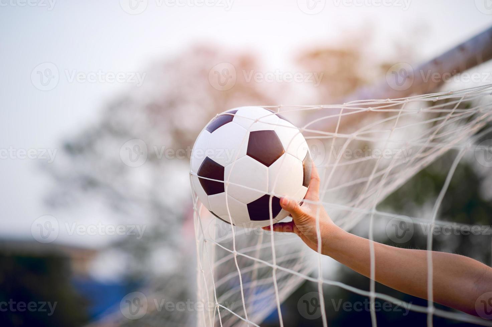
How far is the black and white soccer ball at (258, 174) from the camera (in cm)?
128.6
